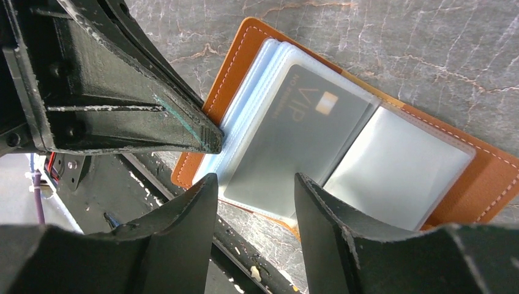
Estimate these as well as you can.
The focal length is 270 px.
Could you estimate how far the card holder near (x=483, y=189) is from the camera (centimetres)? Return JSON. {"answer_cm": 12.1}
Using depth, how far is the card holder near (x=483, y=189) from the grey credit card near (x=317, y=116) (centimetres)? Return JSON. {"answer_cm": 8.3}
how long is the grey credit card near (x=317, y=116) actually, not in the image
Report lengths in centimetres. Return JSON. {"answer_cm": 8.2}
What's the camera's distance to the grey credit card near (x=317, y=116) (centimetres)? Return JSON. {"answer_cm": 14.1}
